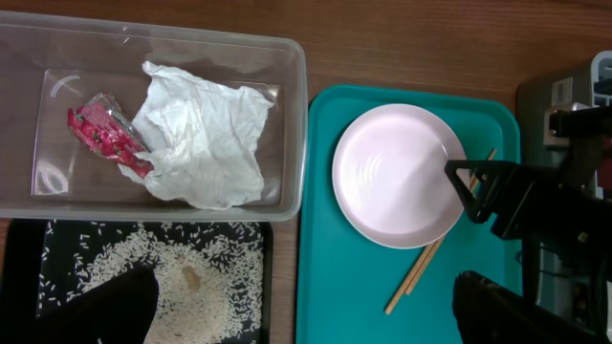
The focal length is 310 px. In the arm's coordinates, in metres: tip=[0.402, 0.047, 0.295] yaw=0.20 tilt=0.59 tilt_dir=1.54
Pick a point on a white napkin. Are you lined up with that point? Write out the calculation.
White napkin: at (198, 122)
Going straight down, the gripper lands at: (270, 228)
Gap right in the picture ≈ -0.090 m
Gap up in the picture ≈ 0.125 m
Picture right, in the arm's axes = (cos(yaw), sin(yaw)) = (cos(0.20), sin(0.20)) = (0.980, 0.199)
Picture up, in the arm's axes = (-sin(yaw), cos(yaw)) = (-0.199, 0.980)
Move = gap right · picture right + gap up · picture up = -0.090 · (0.980, 0.199) + 0.125 · (-0.199, 0.980) = (-0.113, 0.105) m
New position = tip + move = (0.402, 0.047) + (-0.113, 0.105) = (0.289, 0.152) m
Distance to move = √((-0.113)² + 0.105²) = 0.154 m
Lined up (within 0.02 m)? 0.154 ≥ 0.02, so no
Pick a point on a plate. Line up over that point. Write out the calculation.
Plate: at (396, 195)
Going straight down, the gripper lands at: (270, 228)
Gap right in the picture ≈ 0.166 m
Gap up in the picture ≈ 0.043 m
Picture right, in the arm's axes = (cos(yaw), sin(yaw)) = (cos(0.20), sin(0.20)) = (0.980, 0.199)
Picture up, in the arm's axes = (-sin(yaw), cos(yaw)) = (-0.199, 0.980)
Move = gap right · picture right + gap up · picture up = 0.166 · (0.980, 0.199) + 0.043 · (-0.199, 0.980) = (0.154, 0.075) m
New position = tip + move = (0.402, 0.047) + (0.154, 0.075) = (0.556, 0.122) m
Distance to move = √(0.154² + 0.075²) = 0.171 m
Lined up before the move (within 0.02 m)? 0.171 ≥ 0.02, so no
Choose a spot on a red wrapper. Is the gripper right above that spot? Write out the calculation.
Red wrapper: at (98, 124)
Going straight down, the gripper lands at: (270, 228)
Gap right in the picture ≈ -0.193 m
Gap up in the picture ≈ 0.115 m
Picture right, in the arm's axes = (cos(yaw), sin(yaw)) = (cos(0.20), sin(0.20)) = (0.980, 0.199)
Picture up, in the arm's axes = (-sin(yaw), cos(yaw)) = (-0.199, 0.980)
Move = gap right · picture right + gap up · picture up = -0.193 · (0.980, 0.199) + 0.115 · (-0.199, 0.980) = (-0.212, 0.074) m
New position = tip + move = (0.402, 0.047) + (-0.212, 0.074) = (0.190, 0.121) m
Distance to move = √((-0.212)² + 0.074²) = 0.225 m
Lined up (within 0.02 m)? 0.225 ≥ 0.02, so no
